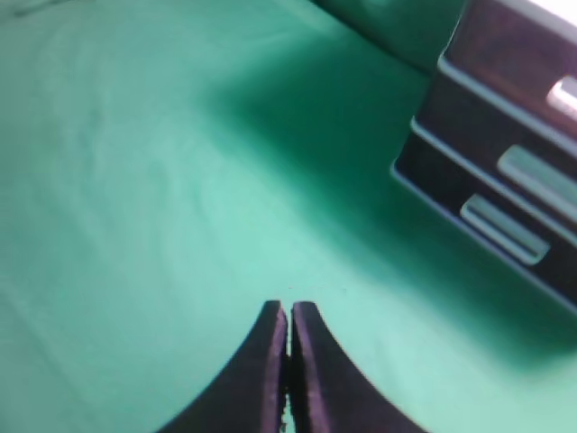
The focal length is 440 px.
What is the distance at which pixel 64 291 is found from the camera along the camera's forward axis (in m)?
0.491

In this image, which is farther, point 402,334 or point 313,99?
point 313,99

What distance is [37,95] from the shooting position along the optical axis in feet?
2.219

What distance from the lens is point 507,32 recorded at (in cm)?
41.3

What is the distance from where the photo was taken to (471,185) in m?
0.538

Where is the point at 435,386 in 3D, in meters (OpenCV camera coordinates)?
(0.150, 0.194, 0.464)

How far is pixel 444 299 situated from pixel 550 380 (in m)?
0.131

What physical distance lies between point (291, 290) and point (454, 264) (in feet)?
0.680

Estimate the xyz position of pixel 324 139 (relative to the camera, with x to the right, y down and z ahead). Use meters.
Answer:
(0.051, -0.092, 0.665)

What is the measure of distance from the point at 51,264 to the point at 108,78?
1.101 ft

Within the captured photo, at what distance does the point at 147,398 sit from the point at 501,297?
40.9 centimetres

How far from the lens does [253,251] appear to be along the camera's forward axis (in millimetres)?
543

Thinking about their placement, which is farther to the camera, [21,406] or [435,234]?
[435,234]

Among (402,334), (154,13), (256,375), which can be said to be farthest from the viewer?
(154,13)

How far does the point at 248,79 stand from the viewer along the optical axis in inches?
28.91

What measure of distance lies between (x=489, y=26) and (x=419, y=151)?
183 mm

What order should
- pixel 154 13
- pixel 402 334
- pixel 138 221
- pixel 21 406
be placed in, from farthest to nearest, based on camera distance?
1. pixel 154 13
2. pixel 138 221
3. pixel 402 334
4. pixel 21 406

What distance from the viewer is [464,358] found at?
483 millimetres

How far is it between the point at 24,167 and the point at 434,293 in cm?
54.8

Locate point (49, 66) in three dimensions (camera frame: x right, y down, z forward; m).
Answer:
(-0.389, -0.216, 0.719)

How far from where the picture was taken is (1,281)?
49.2cm

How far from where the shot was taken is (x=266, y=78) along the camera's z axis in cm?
74.0

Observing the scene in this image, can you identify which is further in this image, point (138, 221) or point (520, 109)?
point (138, 221)
